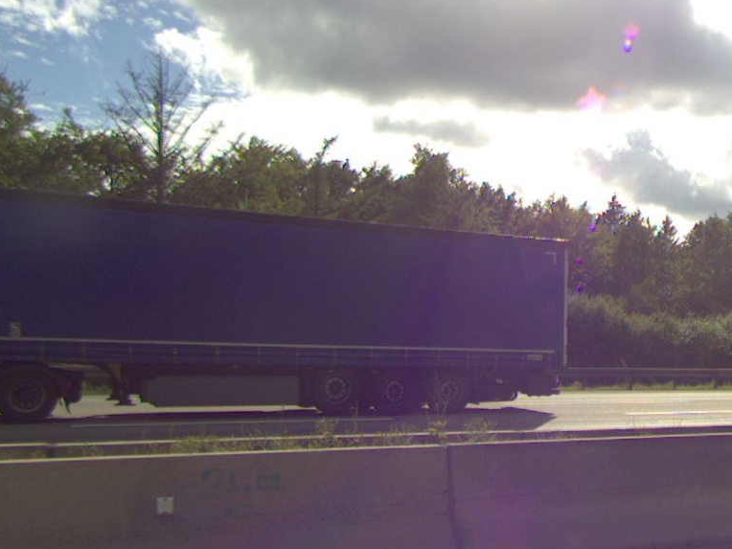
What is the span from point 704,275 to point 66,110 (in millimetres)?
47742

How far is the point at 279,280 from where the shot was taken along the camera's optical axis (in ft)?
65.7

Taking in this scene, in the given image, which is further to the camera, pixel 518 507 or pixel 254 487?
pixel 518 507

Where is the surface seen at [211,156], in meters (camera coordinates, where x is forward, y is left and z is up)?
(59.60, 8.74, 6.61)

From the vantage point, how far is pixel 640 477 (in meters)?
6.84

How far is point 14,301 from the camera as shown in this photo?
728 inches

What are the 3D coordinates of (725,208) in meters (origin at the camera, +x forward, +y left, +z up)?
(72.99, -28.94, 5.39)

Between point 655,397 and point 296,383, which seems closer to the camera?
point 296,383

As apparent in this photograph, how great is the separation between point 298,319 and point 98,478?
14.4m

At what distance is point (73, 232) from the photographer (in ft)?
61.8

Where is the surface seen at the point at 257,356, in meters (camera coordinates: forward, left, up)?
(20.04, 2.12, -1.63)

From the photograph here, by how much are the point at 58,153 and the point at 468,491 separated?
48.1 meters

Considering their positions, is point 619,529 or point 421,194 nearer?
point 619,529

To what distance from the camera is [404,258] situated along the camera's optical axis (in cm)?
2097

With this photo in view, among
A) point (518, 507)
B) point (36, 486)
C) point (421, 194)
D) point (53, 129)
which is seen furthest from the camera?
point (421, 194)

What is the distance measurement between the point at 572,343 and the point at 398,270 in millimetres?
4690

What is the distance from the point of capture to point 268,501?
5976 millimetres

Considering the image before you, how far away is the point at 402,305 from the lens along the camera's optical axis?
2082 centimetres

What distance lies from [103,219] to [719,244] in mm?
62327

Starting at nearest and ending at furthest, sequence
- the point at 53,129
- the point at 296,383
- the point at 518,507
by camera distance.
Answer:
the point at 518,507 → the point at 296,383 → the point at 53,129

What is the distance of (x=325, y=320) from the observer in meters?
20.3

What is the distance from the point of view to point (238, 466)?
5.95 m

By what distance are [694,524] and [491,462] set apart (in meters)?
1.72
